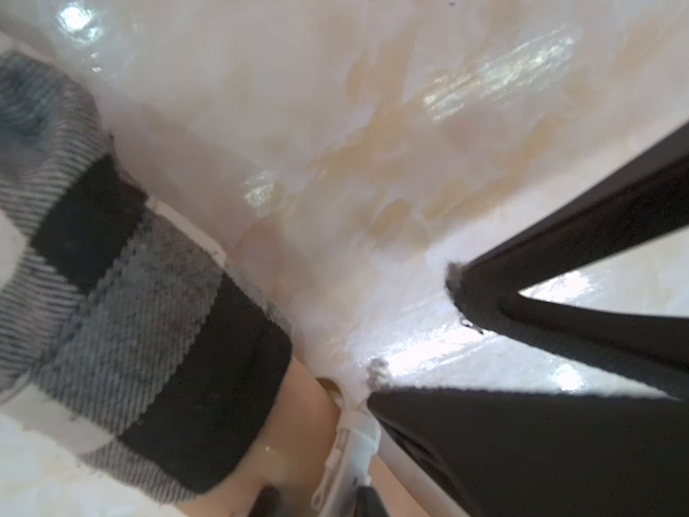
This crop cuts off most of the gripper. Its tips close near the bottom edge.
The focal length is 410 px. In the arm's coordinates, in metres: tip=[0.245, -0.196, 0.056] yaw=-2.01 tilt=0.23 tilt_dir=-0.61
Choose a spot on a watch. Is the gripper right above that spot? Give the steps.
Watch: at (341, 468)
Where the gripper would land: (322, 494)
Error right in the picture ≈ 0.005 m
Error up in the picture ≈ 0.003 m
Picture right, in the arm's axes = (cos(yaw), sin(yaw)) = (cos(-2.01), sin(-2.01)) = (-0.425, -0.905)
Picture up, in the arm's axes = (-sin(yaw), cos(yaw)) = (0.905, -0.425)
Move = error right × picture right + error up × picture up = 0.005 × (-0.425, -0.905) + 0.003 × (0.905, -0.425) = (0.001, -0.006) m
Target = tip + move = (0.245, -0.196) + (0.001, -0.006) = (0.246, -0.202) m
Distance to move = √(0.001² + (-0.006)²) = 0.006 m
Lined up (within 0.02 m)? 0.006 < 0.02, so yes
